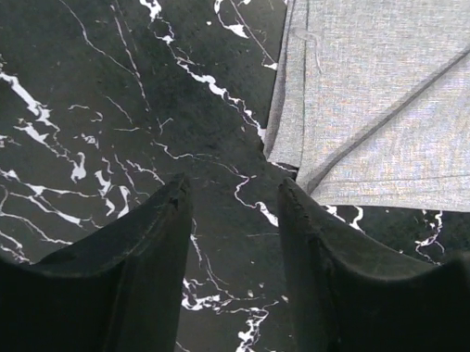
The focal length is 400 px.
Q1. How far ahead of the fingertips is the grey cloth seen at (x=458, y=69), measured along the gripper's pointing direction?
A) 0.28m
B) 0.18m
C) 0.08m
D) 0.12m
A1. D

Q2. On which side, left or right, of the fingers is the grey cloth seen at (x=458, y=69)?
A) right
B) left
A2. A

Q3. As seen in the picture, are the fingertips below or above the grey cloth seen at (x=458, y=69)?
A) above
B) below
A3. B

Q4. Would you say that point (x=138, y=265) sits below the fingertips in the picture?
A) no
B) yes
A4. B

